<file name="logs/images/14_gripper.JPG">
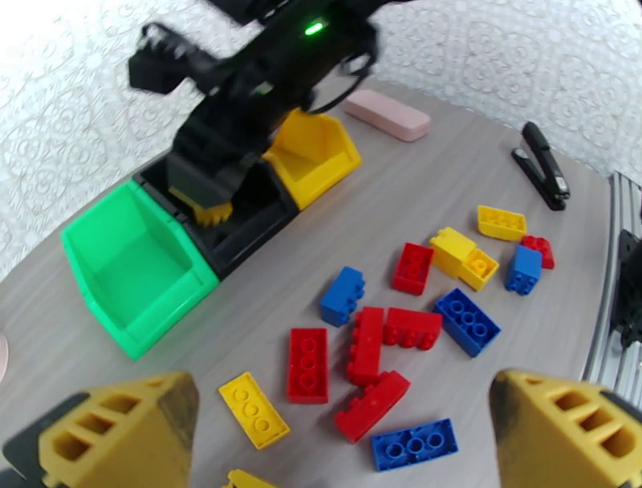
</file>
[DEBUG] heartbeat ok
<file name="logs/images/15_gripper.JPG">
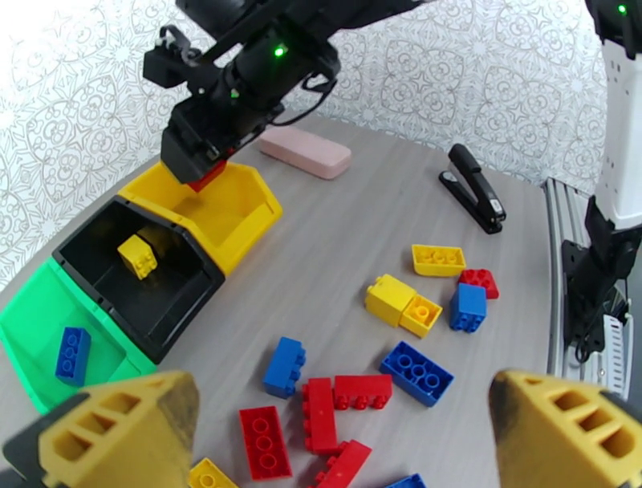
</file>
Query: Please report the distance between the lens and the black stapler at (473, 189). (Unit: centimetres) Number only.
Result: 46.9
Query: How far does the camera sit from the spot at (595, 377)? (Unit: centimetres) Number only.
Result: 27.4
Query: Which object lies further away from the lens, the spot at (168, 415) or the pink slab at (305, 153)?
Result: pink slab at (305, 153)
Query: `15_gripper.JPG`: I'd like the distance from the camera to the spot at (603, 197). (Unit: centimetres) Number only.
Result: 28.0
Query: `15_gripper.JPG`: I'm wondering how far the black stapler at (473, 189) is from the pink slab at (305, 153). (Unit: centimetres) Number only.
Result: 26.6
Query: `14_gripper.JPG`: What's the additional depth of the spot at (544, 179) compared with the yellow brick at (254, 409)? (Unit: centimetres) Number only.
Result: 18.9
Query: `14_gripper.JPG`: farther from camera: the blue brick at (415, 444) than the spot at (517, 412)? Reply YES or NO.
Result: YES
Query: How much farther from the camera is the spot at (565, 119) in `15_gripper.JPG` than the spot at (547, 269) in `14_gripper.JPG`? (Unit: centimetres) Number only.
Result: 17.6
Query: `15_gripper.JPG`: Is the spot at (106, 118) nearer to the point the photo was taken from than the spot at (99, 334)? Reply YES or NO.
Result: NO
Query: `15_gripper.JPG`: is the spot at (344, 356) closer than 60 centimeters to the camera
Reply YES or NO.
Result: YES
